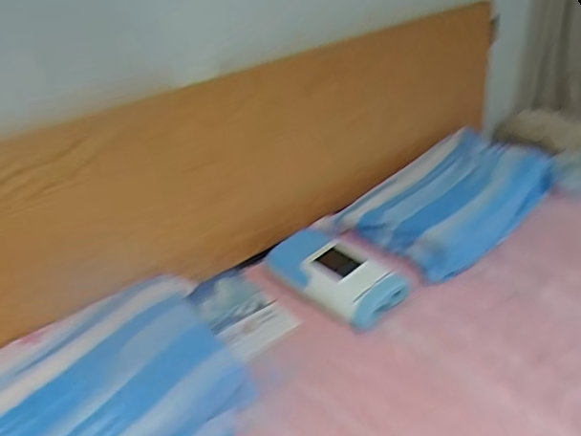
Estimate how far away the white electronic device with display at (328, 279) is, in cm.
117.1
